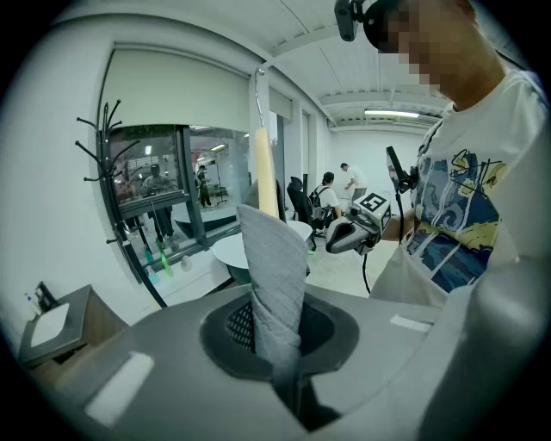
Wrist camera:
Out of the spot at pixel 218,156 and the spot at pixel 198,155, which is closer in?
the spot at pixel 198,155
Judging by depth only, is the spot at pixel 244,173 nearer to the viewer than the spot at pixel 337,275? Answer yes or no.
no
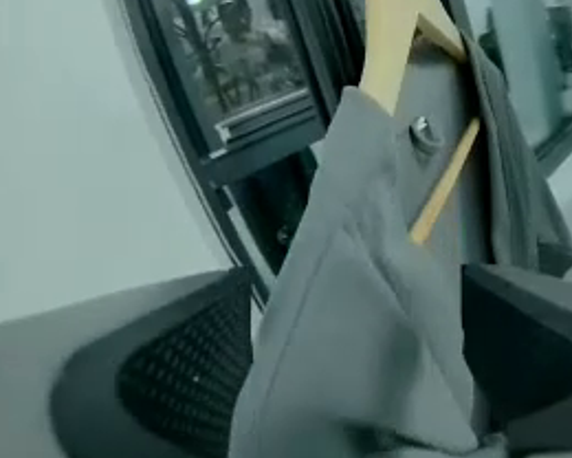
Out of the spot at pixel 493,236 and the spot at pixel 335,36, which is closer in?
the spot at pixel 335,36
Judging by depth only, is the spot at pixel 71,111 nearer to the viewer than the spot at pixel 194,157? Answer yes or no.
yes
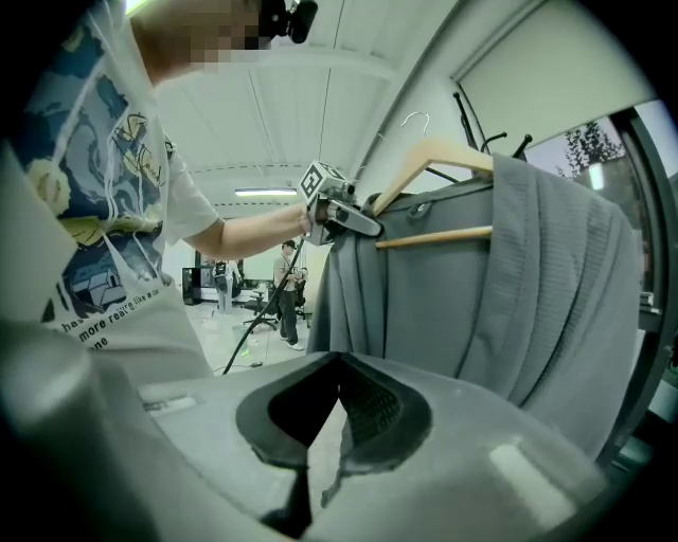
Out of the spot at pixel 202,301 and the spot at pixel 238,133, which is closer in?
the spot at pixel 238,133
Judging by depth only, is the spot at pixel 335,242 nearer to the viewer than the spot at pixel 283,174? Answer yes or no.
yes
